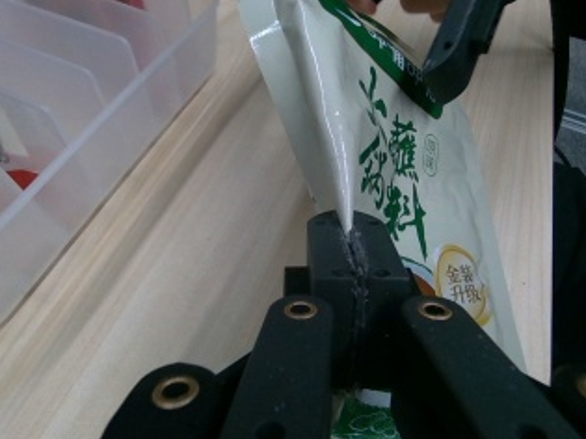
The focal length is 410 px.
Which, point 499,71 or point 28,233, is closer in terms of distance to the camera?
point 28,233

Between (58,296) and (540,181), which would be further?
(540,181)

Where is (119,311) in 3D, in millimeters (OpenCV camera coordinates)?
(-77, 41, 182)

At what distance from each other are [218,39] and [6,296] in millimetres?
218

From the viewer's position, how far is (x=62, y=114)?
0.195 meters

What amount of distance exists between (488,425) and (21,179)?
8.21 inches

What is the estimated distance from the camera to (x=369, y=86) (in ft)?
0.407

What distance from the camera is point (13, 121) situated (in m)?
0.168

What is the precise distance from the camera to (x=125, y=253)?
19.7 centimetres

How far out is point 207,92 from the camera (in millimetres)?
264

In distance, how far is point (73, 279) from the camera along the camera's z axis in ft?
0.619

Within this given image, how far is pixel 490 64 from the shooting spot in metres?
0.300

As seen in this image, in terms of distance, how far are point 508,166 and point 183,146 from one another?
0.197 meters

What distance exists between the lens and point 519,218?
0.729 ft

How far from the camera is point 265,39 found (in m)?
0.101

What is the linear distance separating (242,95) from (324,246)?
0.654 feet

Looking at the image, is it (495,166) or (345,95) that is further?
(495,166)

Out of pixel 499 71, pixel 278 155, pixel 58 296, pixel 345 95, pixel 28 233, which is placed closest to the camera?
pixel 345 95

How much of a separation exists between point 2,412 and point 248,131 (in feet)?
0.582

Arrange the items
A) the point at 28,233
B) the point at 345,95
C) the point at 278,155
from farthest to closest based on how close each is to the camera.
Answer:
the point at 278,155
the point at 28,233
the point at 345,95

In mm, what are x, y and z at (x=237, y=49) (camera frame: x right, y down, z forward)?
(-40, -122, 291)

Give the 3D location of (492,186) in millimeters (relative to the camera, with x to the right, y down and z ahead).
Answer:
(118, -19, 234)
